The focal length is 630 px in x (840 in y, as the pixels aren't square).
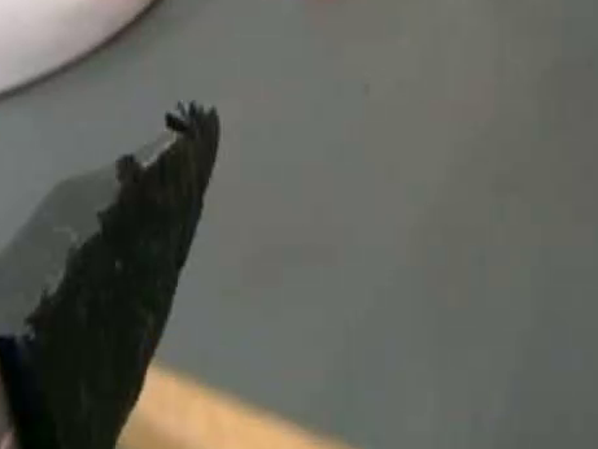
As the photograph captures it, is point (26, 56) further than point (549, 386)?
Yes

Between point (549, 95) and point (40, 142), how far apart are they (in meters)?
0.28

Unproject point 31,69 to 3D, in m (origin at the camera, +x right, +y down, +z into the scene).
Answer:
(-0.168, -0.076, 0.442)

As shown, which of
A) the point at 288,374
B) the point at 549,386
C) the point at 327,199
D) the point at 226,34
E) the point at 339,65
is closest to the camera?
the point at 549,386

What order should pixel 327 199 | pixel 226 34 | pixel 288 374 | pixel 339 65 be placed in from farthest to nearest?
pixel 226 34 → pixel 339 65 → pixel 327 199 → pixel 288 374

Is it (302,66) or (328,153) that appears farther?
(302,66)

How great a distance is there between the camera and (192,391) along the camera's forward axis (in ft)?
0.75

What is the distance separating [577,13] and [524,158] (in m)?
0.10

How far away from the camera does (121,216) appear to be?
95mm

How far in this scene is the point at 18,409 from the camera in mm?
81

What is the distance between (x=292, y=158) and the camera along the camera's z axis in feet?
0.98

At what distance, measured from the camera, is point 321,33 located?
375 mm

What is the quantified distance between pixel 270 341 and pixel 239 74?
0.17 m

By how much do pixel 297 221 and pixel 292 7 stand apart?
177 millimetres

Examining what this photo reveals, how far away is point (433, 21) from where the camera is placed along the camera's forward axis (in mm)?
342

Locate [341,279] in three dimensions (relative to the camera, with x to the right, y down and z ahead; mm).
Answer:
(17, 15, 237)

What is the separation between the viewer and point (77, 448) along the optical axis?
8.5cm

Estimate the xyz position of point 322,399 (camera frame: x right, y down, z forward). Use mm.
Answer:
(8, 41, 206)

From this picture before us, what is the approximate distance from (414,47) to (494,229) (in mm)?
127

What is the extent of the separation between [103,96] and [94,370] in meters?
0.34

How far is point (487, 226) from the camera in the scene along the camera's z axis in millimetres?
227

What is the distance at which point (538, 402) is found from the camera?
176 millimetres
